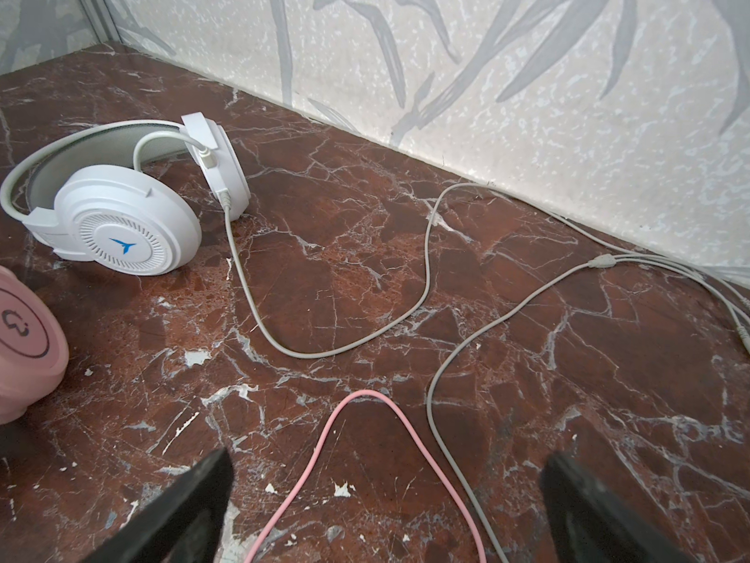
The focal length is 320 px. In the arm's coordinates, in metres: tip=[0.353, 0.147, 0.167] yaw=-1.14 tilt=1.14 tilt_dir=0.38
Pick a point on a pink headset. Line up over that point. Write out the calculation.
Pink headset: pixel (15, 348)
Where the gripper would land: (356, 515)
Error right in the image ~ -0.235 m
Error up in the image ~ 0.085 m
Image right, in the arm's axes = (cos(yaw), sin(yaw)) = (cos(-1.14), sin(-1.14)) = (0.418, -0.909)
Image up, in the arm's axes = (-sin(yaw), cos(yaw)) = (0.909, 0.418)
Move = error right * image right + error up * image up = -0.235 * (0.418, -0.909) + 0.085 * (0.909, 0.418) = (-0.021, 0.249) m
Target = tip + move = (0.353, 0.147) + (-0.021, 0.249) = (0.332, 0.396) m
Length of the move = sqrt((-0.021)**2 + 0.249**2) = 0.250 m
Already lined up (within 0.02 m)? 0.250 >= 0.02, so no
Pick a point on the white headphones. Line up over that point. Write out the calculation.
White headphones: pixel (108, 216)
Where the gripper would land: (356, 515)
Error right in the image ~ -0.198 m
Error up in the image ~ 0.170 m
Image right, in the arm's axes = (cos(yaw), sin(yaw)) = (cos(-1.14), sin(-1.14)) = (0.418, -0.909)
Image up, in the arm's axes = (-sin(yaw), cos(yaw)) = (0.909, 0.418)
Move = error right * image right + error up * image up = -0.198 * (0.418, -0.909) + 0.170 * (0.909, 0.418) = (0.072, 0.251) m
Target = tip + move = (0.353, 0.147) + (0.072, 0.251) = (0.425, 0.398) m
Length of the move = sqrt(0.072**2 + 0.251**2) = 0.261 m
Already lined up (within 0.02 m)? 0.261 >= 0.02, so no
